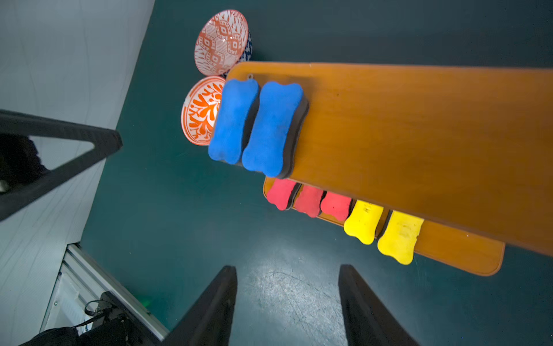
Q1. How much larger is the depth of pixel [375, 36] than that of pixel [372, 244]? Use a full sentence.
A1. Along the optical axis, pixel [375, 36] is offset behind pixel [372, 244] by 1.8 in.

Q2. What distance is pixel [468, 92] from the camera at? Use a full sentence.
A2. From where the picture was taken, pixel [468, 92] is about 5.0 in away.

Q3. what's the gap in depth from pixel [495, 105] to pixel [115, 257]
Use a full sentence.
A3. Pixel [115, 257] is farther from the camera than pixel [495, 105] by 13.0 in.

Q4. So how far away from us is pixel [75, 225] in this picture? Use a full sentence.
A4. Pixel [75, 225] has a depth from the camera of 20.1 in.

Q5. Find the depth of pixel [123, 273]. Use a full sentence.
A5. The scene depth at pixel [123, 273] is 17.0 in.

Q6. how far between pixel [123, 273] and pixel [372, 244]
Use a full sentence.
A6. The vector from pixel [123, 273] to pixel [372, 244] has a length of 20.3 in.

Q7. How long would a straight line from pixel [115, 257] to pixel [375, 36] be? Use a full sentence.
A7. A string stretched from pixel [115, 257] to pixel [375, 36] would measure 26.6 in.

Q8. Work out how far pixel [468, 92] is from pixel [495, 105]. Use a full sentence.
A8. The actual distance between pixel [468, 92] and pixel [495, 105] is close to 0.6 in.

